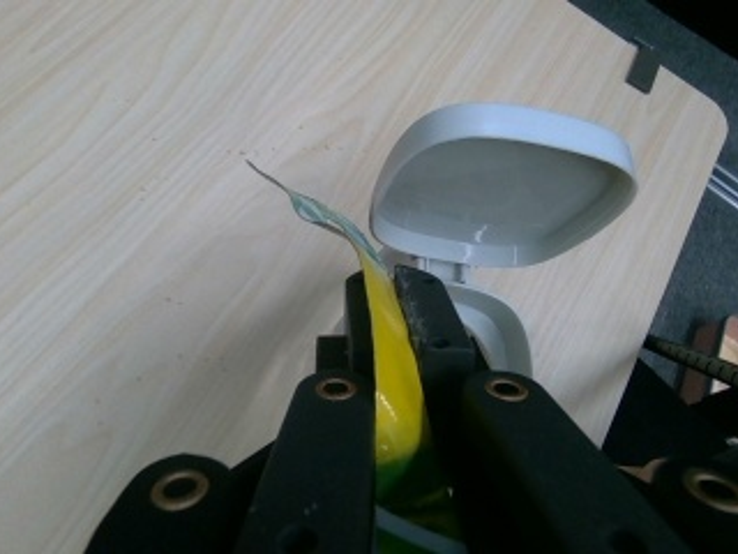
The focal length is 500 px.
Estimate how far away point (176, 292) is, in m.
0.277
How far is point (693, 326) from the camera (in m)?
1.045
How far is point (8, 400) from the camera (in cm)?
24.5
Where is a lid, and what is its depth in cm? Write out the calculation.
Location: (506, 181)
Endpoints: (384, 169), (628, 204)
Size in pixels = sqrt((628 - 384)^2 + (204 - 169)^2) = 246 px
True size ≈ 7.5 cm
Distance from the camera = focal length * true size / size in pixels = 500 * 7.5 / 246 = 15.2 cm
